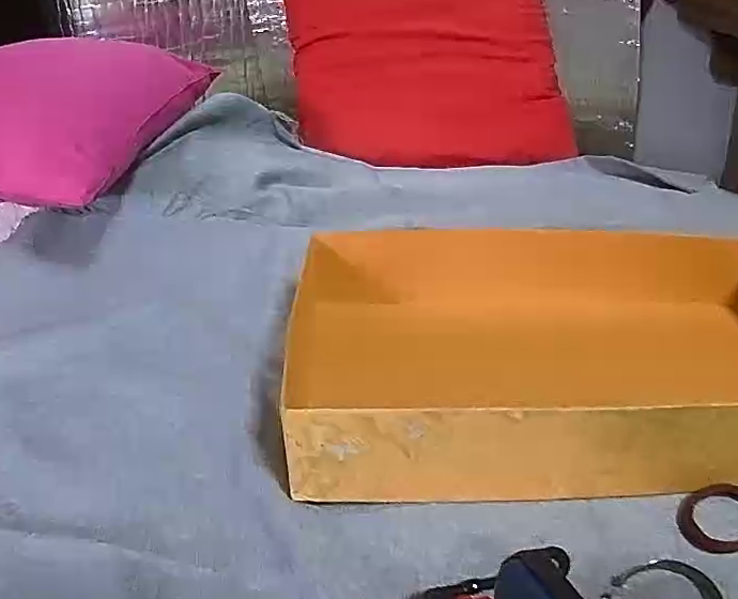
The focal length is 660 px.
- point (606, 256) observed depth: 47.6 cm
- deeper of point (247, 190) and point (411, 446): point (247, 190)
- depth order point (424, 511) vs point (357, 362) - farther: point (357, 362)
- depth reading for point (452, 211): 66.7 cm
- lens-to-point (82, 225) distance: 61.1 cm
